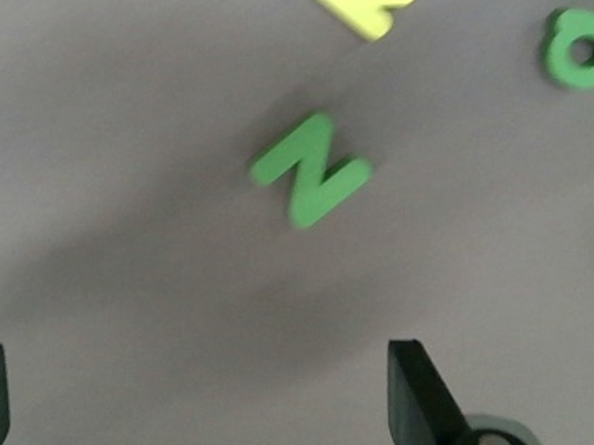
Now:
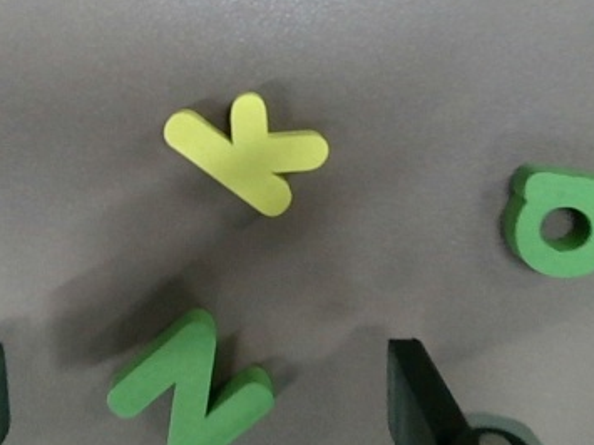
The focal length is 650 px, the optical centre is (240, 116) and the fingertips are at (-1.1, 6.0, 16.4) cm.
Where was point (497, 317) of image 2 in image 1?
[533, 118]
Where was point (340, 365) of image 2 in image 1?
[420, 153]
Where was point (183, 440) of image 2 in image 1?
[303, 201]
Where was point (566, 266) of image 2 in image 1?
[585, 79]
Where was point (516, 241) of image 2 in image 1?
[548, 61]
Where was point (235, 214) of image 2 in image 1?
[345, 41]
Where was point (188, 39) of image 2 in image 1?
out of view
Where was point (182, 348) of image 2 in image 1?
[305, 136]
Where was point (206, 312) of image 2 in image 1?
[323, 110]
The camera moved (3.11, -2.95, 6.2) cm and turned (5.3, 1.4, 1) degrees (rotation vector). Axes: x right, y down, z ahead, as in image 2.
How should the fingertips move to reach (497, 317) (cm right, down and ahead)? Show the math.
Match in image 1: (533, 118)
Lens distortion: small
Without the rotation = (533, 118) rotated by (-5.3, -1.4, -1) degrees = (516, 173)
Disparity in y = 173 - 317 = -144 px
Pixels from centre = 173 - 116 = 57 px
Depth = (focal length * move down - pixels from centre * move ahead) / disparity = (650 * (-2.95) - 57 * 6.2) / (-144) = (-1917.5 - 353.4) / (-144) = -2270.9 / (-144) = 15.8 cm
Right of the camera = (x - centre x) * depth / focal length = (497 - 240) * 15.8 / 650 = 6.2 cm
Down from the camera = (y - centre y) * depth / focal length = (317 - 116) * 15.8 / 650 = 4.9 cm
Offset = (right, down, depth) - fingertips = (6.2, 4.9, 15.8) - (-1.1, 6.0, 16.4) = (7.3, -1.1, -0.6) cm
Between the fingers? no
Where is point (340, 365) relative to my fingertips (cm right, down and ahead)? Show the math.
Match in image 1: (420, 153)
Lens distortion: small
Without the rotation = (420, 153) rotated by (-5.3, -1.4, -1) degrees = (406, 210)
Disparity in y = 210 - 365 = -155 px
Pixels from centre = 210 - 116 = 94 px
Depth = (focal length * move down - pixels from centre * move ahead) / disparity = (650 * (-2.95) - 94 * 6.2) / (-155) = (-1917.5 - 582.8) / (-155) = -2500.3 / (-155) = 16.1 cm
Right of the camera = (x - centre x) * depth / focal length = (340 - 240) * 16.1 / 650 = 2.5 cm
Down from the camera = (y - centre y) * depth / focal length = (365 - 116) * 16.1 / 650 = 6.2 cm
Offset = (right, down, depth) - fingertips = (2.5, 6.2, 16.1) - (-1.1, 6.0, 16.4) = (3.6, 0.2, -0.3) cm
Between the fingers? maybe
